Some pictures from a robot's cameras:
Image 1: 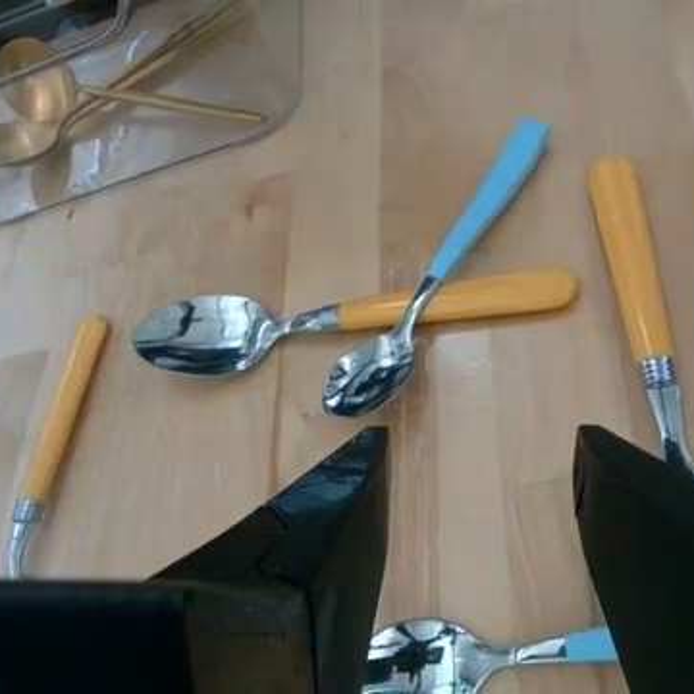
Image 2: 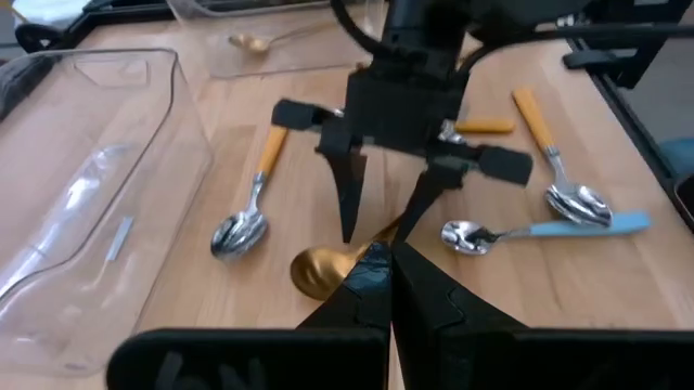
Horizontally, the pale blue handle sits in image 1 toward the right.
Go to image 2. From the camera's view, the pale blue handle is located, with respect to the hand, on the right.
